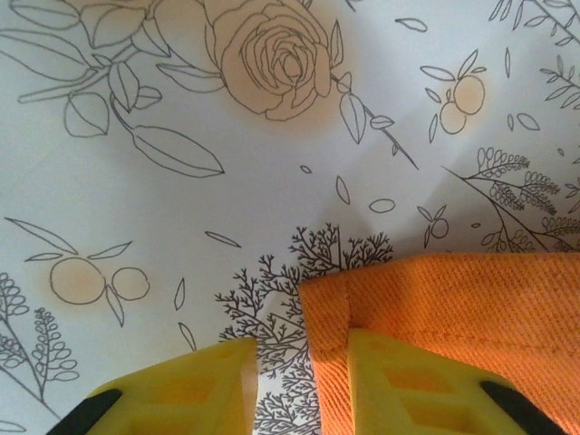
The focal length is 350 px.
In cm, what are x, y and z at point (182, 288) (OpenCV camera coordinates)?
(-2.7, 1.7, 8.4)

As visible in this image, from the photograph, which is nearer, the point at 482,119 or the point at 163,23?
the point at 163,23

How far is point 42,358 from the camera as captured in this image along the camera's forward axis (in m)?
0.08

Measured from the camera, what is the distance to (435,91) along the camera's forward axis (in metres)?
0.09

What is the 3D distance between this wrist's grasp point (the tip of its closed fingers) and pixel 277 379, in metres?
0.01

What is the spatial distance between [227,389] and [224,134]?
0.05 metres

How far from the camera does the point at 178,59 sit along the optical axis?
74 mm

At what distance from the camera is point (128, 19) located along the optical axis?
0.229 feet

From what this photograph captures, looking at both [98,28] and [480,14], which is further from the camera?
[480,14]

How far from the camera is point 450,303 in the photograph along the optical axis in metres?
0.10

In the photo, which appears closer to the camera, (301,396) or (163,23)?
(163,23)

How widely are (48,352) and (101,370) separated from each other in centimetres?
1.2

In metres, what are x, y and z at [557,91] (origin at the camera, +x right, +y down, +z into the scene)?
(0.076, -0.036, 0.100)

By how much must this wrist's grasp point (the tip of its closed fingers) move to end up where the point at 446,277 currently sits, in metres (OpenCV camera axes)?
(0.040, -0.018, 0.001)

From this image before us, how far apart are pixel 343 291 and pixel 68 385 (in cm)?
7.0

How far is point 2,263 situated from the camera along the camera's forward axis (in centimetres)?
7.3

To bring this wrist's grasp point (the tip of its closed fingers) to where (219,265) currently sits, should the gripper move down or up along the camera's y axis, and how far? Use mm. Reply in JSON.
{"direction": "up", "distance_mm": 23}

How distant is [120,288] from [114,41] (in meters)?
0.05

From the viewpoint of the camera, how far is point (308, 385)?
3.93 inches

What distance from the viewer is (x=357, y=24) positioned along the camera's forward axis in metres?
0.08

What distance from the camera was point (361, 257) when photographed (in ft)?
0.31

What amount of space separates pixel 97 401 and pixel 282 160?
60mm

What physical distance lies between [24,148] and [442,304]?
0.345 feet

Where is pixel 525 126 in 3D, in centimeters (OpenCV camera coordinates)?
(6.6, -2.6, 10.0)

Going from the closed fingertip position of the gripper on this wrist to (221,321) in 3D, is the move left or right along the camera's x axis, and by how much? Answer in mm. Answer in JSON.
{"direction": "left", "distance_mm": 20}
